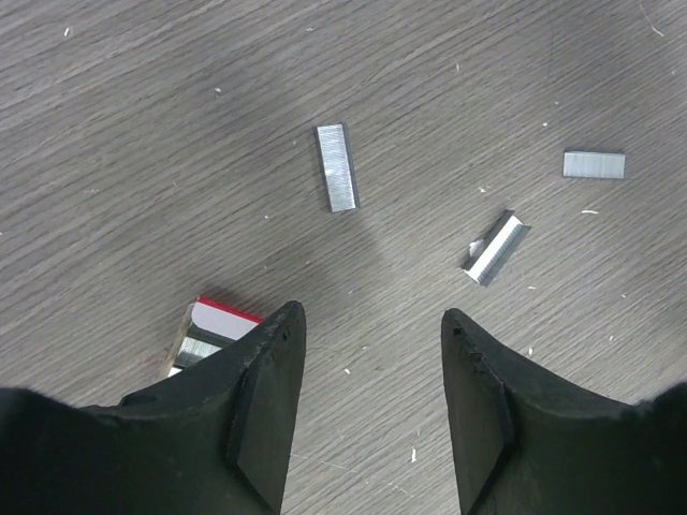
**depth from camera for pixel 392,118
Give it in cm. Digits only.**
20.1

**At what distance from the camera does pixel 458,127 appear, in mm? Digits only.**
207

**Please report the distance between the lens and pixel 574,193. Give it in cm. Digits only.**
22.2

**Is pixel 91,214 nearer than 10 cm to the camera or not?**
nope

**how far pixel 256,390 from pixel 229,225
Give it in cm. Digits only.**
11.8

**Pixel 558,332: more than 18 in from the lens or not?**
nope

